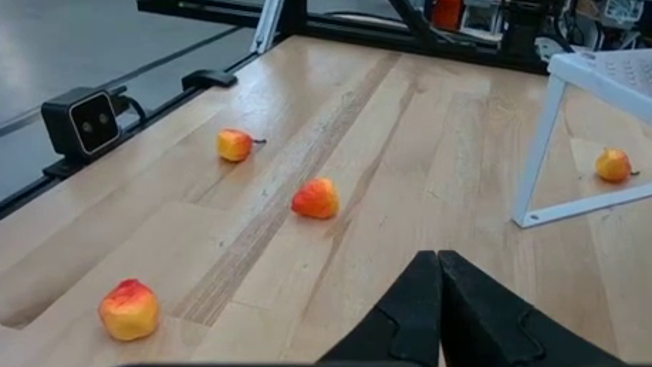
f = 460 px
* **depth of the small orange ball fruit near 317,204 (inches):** 14
